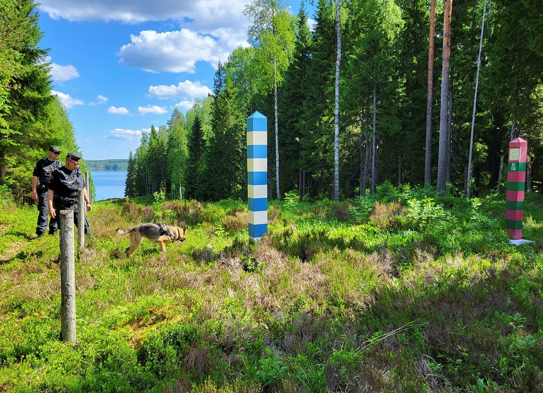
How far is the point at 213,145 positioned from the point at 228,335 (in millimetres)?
33459

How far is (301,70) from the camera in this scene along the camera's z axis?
2642cm

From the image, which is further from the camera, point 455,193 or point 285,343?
point 455,193

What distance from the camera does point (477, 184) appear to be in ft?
77.7

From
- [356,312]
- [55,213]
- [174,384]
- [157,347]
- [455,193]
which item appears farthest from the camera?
[455,193]

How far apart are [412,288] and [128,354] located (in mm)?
3406

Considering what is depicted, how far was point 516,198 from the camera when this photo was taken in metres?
6.64

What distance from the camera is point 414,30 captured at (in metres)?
21.5

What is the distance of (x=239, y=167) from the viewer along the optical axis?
3556 cm

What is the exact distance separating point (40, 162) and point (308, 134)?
19302 millimetres

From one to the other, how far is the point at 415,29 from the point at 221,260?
2351 cm

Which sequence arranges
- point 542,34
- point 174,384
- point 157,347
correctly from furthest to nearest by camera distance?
point 542,34 > point 157,347 > point 174,384

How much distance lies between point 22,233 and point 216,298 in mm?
7608

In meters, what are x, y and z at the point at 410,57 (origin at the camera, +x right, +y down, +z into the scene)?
(10.13, -10.14, 22.16)

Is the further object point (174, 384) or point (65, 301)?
point (65, 301)

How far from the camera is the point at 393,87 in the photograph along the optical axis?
57.3ft

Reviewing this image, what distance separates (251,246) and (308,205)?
32.4 feet

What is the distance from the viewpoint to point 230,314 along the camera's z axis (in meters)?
3.48

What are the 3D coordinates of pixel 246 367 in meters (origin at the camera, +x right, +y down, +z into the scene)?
(-0.21, 1.45, 2.59)

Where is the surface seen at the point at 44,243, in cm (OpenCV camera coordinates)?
(-515, 107, 691)

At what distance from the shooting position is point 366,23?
22344 mm

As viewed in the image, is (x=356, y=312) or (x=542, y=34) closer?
(x=356, y=312)

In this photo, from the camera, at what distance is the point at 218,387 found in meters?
2.38
